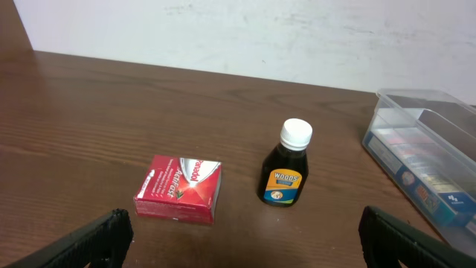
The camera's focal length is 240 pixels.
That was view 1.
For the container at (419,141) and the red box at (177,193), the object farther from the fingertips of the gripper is the container.
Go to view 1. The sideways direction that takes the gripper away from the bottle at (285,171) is left.
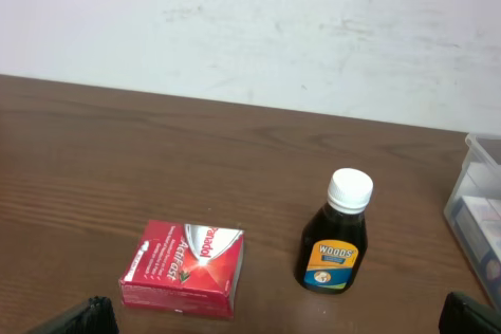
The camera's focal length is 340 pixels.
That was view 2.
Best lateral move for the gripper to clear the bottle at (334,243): left.
